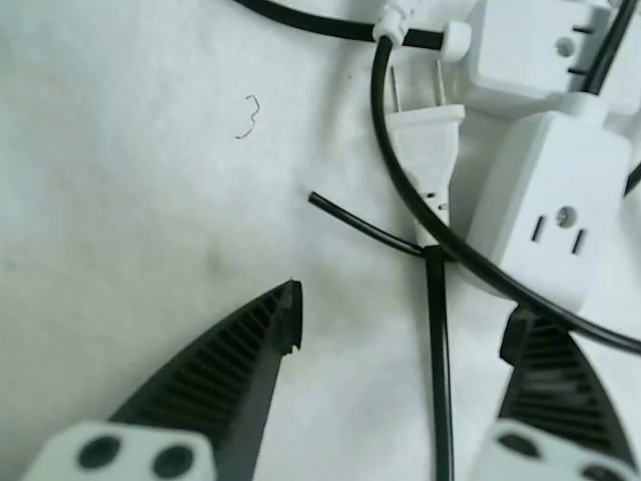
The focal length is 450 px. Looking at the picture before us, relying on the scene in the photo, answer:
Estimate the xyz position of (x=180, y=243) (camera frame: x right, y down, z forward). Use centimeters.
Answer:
(-5.1, 0.1, 15.3)

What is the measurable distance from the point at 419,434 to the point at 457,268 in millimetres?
61

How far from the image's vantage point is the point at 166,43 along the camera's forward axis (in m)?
0.16

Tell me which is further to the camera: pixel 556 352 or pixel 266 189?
pixel 266 189

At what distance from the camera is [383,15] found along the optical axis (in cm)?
15.0

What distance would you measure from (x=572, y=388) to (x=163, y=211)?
128 mm

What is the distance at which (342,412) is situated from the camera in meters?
0.16

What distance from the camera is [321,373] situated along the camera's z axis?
0.16 meters

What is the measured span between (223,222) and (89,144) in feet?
0.17

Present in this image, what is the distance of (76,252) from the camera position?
0.15 metres

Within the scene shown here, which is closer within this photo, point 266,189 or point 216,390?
point 216,390

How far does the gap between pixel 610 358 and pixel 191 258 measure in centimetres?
15.2

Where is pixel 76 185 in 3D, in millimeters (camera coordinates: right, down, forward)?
(-84, -18, 151)

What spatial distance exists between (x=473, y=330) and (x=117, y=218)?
129mm

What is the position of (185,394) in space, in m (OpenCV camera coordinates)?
(-0.028, 0.030, 0.089)

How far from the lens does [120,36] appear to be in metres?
0.15

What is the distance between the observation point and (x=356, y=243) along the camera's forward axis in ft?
0.52

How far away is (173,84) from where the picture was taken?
156 millimetres

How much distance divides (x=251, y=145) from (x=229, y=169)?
11 mm

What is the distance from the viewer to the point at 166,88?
0.511 ft
